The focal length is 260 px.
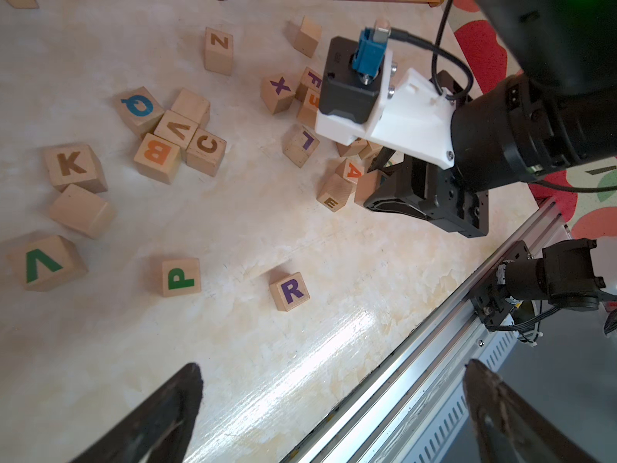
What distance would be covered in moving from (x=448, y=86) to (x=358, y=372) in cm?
28.9

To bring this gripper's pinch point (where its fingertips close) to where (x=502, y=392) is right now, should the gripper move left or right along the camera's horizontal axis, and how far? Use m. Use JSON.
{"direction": "right", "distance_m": 0.048}

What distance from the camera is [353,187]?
1.088 feet

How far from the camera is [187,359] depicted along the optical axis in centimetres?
25.1

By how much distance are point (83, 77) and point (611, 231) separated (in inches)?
36.95

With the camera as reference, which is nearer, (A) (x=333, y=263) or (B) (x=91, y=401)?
(B) (x=91, y=401)

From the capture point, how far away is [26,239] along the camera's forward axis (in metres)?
0.230

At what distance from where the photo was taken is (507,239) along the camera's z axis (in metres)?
0.482

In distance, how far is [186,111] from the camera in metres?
0.271

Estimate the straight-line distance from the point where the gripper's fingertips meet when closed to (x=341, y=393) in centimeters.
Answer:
23.7

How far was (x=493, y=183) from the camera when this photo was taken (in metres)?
0.153

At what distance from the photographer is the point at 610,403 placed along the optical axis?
1.582ft

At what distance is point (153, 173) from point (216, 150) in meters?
0.061

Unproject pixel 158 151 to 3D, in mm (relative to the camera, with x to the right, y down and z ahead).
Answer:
(-139, -70, 253)

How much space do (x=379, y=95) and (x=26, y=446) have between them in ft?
1.079

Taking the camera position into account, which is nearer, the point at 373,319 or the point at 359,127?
the point at 359,127

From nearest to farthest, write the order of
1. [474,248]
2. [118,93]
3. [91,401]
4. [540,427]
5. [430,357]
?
[540,427]
[91,401]
[118,93]
[430,357]
[474,248]

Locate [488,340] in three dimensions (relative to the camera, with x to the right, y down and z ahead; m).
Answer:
(0.292, 0.165, 0.399)

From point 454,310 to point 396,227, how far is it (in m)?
0.155

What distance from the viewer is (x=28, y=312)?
8.70 inches

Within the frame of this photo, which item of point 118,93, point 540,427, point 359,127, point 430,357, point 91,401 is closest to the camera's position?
point 540,427

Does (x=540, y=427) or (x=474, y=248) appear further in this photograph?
(x=474, y=248)

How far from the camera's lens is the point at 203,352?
0.256 m

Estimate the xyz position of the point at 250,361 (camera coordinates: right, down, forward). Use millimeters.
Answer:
(-57, 123, 270)

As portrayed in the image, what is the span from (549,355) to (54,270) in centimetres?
69.8

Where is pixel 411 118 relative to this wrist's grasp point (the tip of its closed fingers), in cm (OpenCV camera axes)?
(5.3, -11.1, 5.2)

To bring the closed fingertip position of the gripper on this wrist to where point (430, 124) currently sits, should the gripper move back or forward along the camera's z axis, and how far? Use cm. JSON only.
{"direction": "forward", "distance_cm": 5.5}
